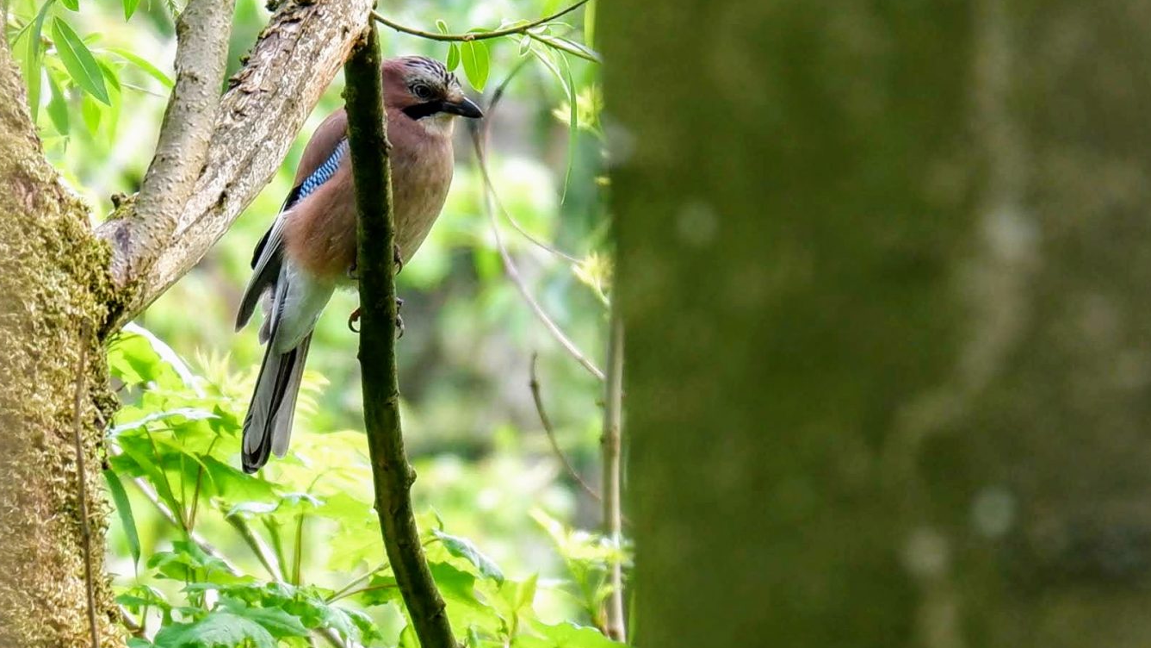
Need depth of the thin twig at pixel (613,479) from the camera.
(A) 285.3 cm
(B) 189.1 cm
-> (B) 189.1 cm
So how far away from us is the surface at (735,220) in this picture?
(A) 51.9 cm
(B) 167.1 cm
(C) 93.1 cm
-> (C) 93.1 cm
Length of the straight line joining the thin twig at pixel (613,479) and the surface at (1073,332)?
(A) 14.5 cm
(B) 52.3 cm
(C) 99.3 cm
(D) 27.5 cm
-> (C) 99.3 cm
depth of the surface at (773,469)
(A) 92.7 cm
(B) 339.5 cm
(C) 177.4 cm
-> (A) 92.7 cm
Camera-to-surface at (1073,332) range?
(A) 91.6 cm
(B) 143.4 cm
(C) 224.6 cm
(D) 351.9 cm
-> (A) 91.6 cm
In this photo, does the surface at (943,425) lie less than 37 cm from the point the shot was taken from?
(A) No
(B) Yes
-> (A) No
